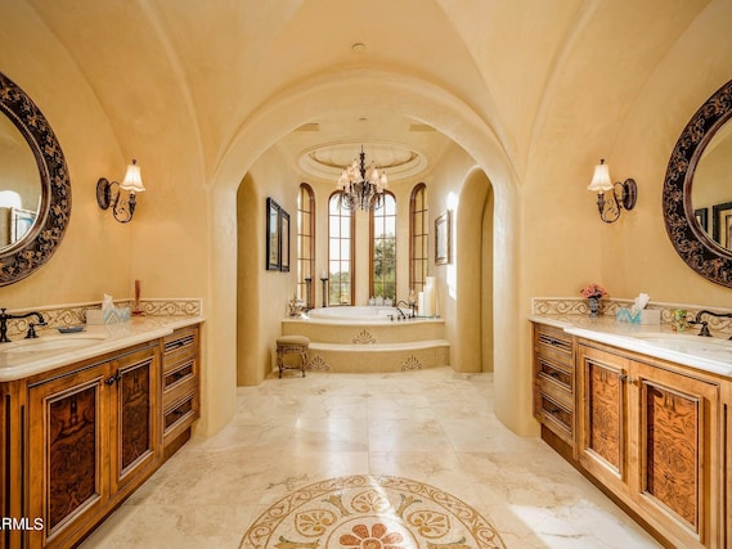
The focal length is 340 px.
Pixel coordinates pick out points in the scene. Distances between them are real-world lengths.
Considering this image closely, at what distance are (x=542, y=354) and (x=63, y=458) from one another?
299 cm

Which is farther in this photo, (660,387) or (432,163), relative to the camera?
(432,163)

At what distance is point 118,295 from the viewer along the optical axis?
2.67 metres

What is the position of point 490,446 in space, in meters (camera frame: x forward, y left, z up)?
(2.63, -0.96, -1.33)

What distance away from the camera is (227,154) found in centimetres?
280

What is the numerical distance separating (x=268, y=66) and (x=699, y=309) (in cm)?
328

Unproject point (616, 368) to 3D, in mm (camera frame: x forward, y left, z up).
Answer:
(1882, -1375, -515)

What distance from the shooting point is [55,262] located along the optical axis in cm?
212

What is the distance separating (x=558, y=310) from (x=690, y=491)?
155 cm

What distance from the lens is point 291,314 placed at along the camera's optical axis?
5.53 metres

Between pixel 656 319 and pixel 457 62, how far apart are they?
2.25 metres

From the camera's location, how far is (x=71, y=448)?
1.49m

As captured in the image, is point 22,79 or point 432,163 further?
point 432,163

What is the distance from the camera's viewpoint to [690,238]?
210 cm

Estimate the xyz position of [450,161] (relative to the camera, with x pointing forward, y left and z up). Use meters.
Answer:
(5.01, -1.24, 1.67)

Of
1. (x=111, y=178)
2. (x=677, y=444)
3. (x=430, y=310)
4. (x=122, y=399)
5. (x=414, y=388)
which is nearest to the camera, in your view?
(x=677, y=444)

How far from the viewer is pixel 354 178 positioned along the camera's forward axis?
4.77 m

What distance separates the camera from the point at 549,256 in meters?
2.85

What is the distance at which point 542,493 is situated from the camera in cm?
207

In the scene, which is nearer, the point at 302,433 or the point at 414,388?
the point at 302,433

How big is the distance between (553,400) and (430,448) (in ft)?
3.23

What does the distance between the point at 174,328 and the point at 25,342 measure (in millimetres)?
729

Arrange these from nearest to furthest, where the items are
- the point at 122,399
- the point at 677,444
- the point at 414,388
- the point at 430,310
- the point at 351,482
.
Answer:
1. the point at 677,444
2. the point at 122,399
3. the point at 351,482
4. the point at 414,388
5. the point at 430,310
